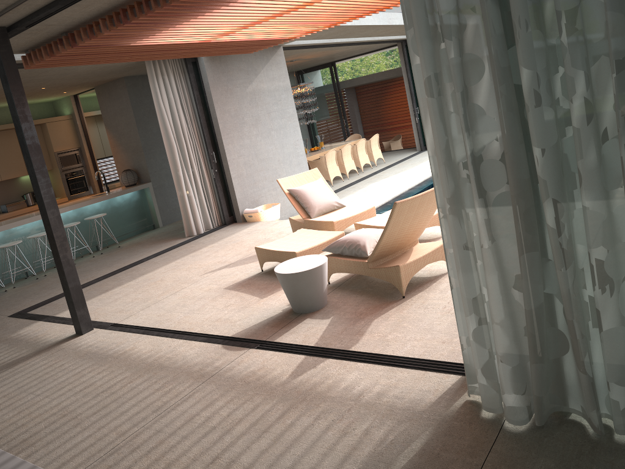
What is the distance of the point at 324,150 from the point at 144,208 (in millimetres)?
5487

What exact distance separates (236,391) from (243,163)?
6.29m

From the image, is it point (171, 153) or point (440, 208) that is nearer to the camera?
point (440, 208)

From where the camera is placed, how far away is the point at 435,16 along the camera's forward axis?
94.5 inches

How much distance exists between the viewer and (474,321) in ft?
8.75

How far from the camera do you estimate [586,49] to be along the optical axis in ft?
6.73

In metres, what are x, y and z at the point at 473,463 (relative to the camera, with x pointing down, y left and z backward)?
(1.01, -0.71, -2.48)

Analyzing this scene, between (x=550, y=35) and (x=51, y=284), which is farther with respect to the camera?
(x=51, y=284)

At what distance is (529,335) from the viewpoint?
250 cm

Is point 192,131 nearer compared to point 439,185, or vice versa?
point 439,185

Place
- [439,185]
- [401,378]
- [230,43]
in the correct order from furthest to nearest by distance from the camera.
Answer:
[230,43]
[401,378]
[439,185]

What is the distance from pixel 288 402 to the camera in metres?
3.31

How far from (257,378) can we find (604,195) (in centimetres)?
243

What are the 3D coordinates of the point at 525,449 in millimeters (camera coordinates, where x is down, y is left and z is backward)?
(951, -949, -2495)

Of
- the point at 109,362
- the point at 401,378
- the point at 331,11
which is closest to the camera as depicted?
the point at 401,378

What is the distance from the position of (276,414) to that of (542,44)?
2.39 meters

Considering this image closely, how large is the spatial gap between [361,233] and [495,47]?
297cm

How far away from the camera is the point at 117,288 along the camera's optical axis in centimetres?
682

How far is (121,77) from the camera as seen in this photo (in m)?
9.97

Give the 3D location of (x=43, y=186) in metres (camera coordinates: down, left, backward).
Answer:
(-0.45, 2.50, -5.02)

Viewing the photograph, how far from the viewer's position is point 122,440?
3308 millimetres

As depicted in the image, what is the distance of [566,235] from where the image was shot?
2268 mm

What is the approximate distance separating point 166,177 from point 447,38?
9130mm
